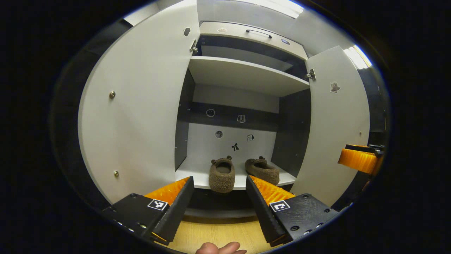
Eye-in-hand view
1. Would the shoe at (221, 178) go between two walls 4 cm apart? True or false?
False
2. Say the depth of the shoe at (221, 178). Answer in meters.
Somewhere near 0.285 m.
